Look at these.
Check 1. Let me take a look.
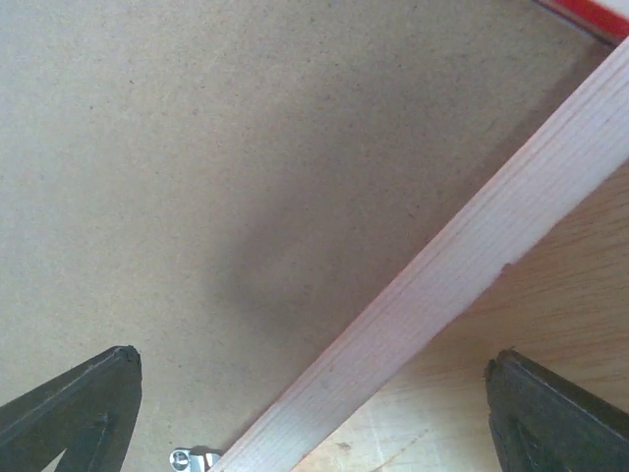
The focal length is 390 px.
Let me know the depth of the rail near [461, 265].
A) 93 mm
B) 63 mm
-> A
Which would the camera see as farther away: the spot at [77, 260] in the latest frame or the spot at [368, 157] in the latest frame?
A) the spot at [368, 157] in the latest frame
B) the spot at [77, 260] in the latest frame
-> B
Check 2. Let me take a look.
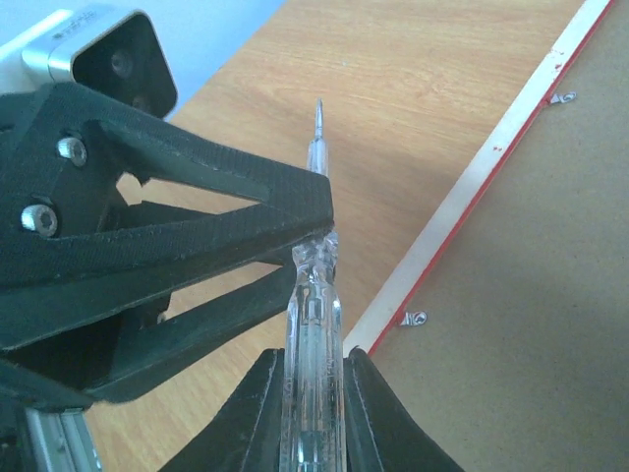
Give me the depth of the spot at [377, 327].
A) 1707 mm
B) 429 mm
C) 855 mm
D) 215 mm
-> D
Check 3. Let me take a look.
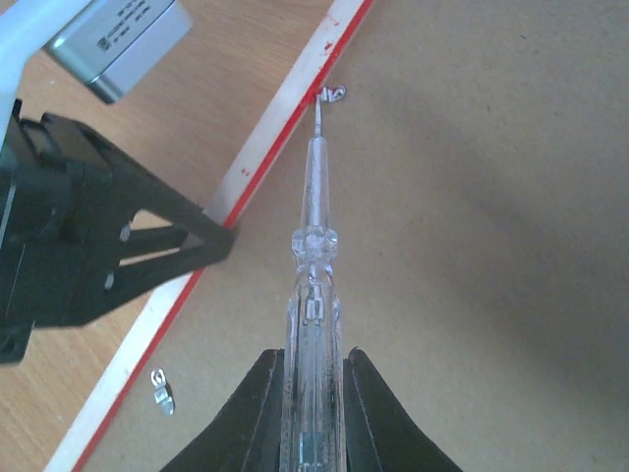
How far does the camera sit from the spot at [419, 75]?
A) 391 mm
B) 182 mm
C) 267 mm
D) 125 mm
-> B
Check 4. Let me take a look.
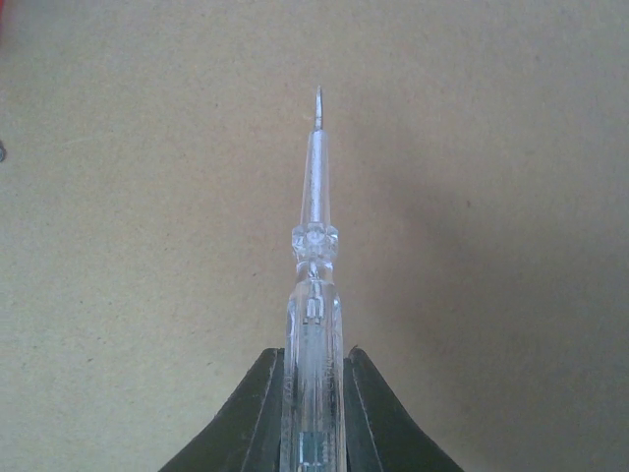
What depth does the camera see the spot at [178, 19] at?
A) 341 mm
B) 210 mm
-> B
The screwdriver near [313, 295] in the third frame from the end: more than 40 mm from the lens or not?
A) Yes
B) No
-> A
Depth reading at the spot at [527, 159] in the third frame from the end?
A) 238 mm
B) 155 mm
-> A
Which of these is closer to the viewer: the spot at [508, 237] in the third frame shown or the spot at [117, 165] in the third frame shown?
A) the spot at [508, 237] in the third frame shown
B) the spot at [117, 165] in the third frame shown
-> B
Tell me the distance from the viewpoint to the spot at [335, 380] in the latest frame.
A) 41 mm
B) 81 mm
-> B
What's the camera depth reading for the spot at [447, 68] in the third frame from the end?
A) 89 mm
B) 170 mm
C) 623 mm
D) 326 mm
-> D
